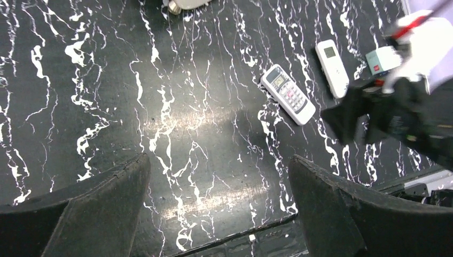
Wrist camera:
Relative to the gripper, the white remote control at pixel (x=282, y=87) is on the right.
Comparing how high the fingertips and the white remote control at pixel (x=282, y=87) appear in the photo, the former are lower.
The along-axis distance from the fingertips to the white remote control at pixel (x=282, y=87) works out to 288 mm.
